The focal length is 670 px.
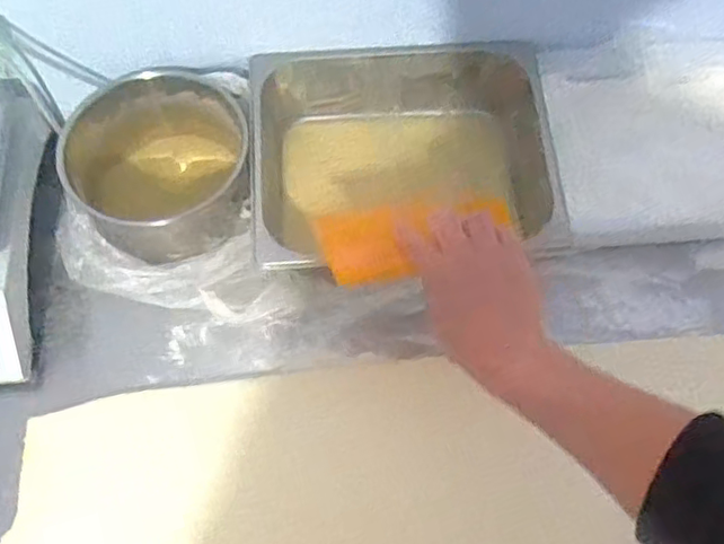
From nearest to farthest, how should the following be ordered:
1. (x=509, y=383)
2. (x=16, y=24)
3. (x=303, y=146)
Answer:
1. (x=509, y=383)
2. (x=16, y=24)
3. (x=303, y=146)

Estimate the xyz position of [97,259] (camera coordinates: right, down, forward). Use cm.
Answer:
(-28.8, -1.4, 72.9)

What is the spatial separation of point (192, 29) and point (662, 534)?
674mm

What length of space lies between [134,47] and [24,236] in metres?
0.243

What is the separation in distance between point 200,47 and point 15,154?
0.766ft

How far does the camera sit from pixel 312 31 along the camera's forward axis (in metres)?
0.767

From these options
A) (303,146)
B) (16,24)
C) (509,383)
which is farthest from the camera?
(303,146)

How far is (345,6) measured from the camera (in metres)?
0.750

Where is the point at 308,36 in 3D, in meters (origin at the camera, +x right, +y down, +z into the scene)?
(-0.061, -0.268, 0.769)

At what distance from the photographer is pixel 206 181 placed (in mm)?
821

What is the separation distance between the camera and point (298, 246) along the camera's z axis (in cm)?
76.9

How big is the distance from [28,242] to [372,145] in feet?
1.328

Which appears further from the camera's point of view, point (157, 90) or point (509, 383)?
point (157, 90)

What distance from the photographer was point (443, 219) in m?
0.587

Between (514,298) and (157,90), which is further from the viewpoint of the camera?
(157,90)

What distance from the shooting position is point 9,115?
72.3cm

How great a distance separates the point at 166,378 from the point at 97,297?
14.3cm

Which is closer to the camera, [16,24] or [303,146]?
[16,24]

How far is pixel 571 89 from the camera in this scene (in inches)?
31.32

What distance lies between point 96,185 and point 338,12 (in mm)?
338

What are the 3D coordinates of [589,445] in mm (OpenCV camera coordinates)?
(159, 121, 467)

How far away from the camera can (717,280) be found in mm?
770

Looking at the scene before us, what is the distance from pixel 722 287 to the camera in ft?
2.519
